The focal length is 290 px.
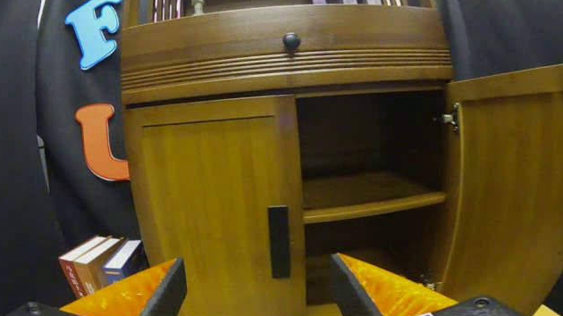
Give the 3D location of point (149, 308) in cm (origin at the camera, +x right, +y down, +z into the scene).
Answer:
(-5.1, 7.0, 9.1)

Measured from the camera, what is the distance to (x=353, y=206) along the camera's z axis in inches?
18.19

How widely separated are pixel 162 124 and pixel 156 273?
316 mm

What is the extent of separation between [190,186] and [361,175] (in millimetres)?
426

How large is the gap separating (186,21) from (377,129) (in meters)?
0.581

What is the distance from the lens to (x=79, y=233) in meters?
0.835

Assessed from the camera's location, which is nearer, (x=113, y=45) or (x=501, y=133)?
(x=501, y=133)

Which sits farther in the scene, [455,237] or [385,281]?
[455,237]

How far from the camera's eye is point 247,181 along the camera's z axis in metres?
0.414

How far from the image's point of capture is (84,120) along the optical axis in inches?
31.17

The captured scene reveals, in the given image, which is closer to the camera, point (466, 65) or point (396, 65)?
point (396, 65)

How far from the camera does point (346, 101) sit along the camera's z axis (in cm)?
74.0

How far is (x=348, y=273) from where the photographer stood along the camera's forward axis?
13.0 cm

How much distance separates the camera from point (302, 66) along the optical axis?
0.389 m

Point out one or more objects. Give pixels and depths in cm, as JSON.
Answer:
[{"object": "wooden shoe cabinet", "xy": [283, 48], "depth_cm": 38.6}, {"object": "dark vertical handle", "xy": [278, 241], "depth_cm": 40.9}, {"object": "inner shelf", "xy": [368, 194], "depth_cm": 52.1}]

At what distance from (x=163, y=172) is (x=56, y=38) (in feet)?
2.908

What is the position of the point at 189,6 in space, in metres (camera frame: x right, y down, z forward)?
(-0.259, -0.487, 0.676)

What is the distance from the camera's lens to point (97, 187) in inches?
32.49
